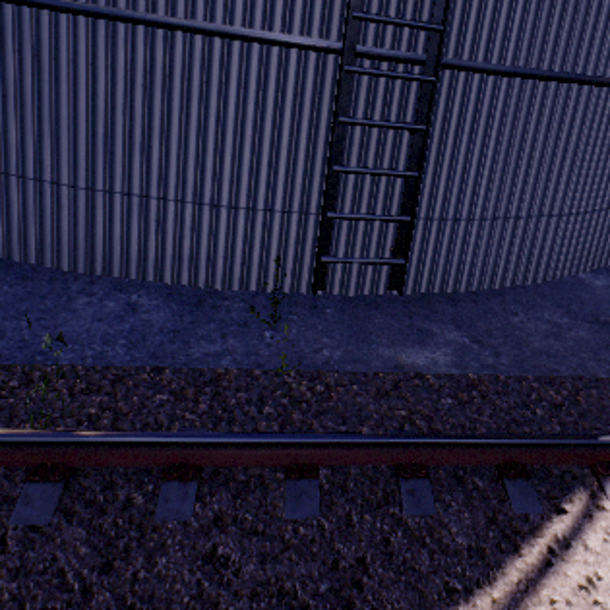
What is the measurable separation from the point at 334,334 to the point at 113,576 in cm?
319

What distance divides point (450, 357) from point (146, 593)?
3540 mm

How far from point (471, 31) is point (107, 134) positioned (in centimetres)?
393

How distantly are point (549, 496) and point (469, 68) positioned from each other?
14.0ft

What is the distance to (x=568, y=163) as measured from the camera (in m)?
7.33

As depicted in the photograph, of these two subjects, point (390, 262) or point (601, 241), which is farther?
point (601, 241)

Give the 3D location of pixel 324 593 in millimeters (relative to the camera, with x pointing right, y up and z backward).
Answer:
(154, -1574, -3854)

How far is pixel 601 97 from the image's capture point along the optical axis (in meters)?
7.05

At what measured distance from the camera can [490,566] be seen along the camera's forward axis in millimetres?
4028

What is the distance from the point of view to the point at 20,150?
684 centimetres

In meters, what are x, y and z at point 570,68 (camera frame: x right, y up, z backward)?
(3.15, 2.80, -6.64)

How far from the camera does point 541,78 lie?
6.54 metres

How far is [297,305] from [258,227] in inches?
37.6

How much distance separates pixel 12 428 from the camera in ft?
16.0

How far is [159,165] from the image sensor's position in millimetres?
6641

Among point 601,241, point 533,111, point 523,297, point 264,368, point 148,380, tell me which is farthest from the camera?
point 601,241

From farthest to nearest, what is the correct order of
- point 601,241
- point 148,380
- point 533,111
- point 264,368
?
1. point 601,241
2. point 533,111
3. point 264,368
4. point 148,380

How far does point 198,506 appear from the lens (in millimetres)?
4357

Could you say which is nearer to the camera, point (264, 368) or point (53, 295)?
point (264, 368)

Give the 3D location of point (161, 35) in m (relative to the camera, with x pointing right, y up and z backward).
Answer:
(-1.38, 2.64, -6.01)

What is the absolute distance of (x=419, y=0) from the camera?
582 centimetres

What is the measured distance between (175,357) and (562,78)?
5.19m

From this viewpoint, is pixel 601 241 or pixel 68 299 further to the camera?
pixel 601 241
